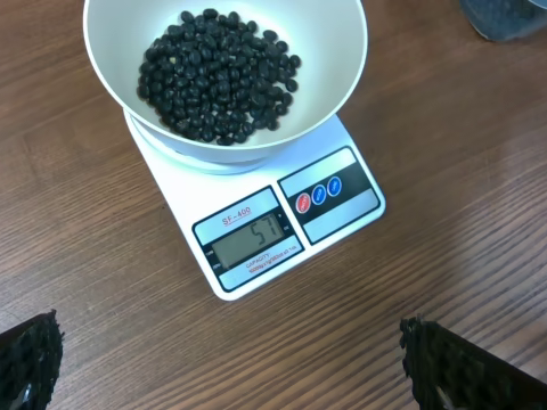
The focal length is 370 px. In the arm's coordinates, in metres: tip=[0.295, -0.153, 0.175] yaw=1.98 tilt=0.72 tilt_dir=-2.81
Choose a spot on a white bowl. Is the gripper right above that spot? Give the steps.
White bowl: at (320, 26)
Spot straight below the gripper: (222, 316)
Offset right in the picture: about 0.064 m
Offset up in the picture: about 0.201 m
Picture right, in the arm's axes = (cos(yaw), sin(yaw)) = (cos(1.98), sin(1.98)) = (-0.398, 0.917)
Picture up, in the arm's axes = (-sin(yaw), cos(yaw)) = (-0.917, -0.398)
Move = offset right * picture right + offset up * picture up = 0.064 * (-0.398, 0.917) + 0.201 * (-0.917, -0.398) = (-0.210, -0.021) m
Target = tip + move = (0.295, -0.153) + (-0.210, -0.021) = (0.085, -0.174) m
Length of the move = sqrt((-0.210)^2 + (-0.021)^2) = 0.211 m
Lined up (within 0.02 m)? 0.211 >= 0.02, so no
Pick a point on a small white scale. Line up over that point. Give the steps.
Small white scale: at (264, 211)
Spot straight below the gripper: (222, 316)
Offset right in the picture: about 0.029 m
Offset up in the picture: about 0.076 m
Picture right, in the arm's axes = (cos(yaw), sin(yaw)) = (cos(1.98), sin(1.98)) = (-0.398, 0.917)
Picture up, in the arm's axes = (-sin(yaw), cos(yaw)) = (-0.917, -0.398)
Move = offset right * picture right + offset up * picture up = 0.029 * (-0.398, 0.917) + 0.076 * (-0.917, -0.398) = (-0.081, -0.004) m
Target = tip + move = (0.295, -0.153) + (-0.081, -0.004) = (0.214, -0.157) m
Length of the move = sqrt((-0.081)^2 + (-0.004)^2) = 0.081 m
Lined up before the move (within 0.02 m)? 0.081 >= 0.02, so no
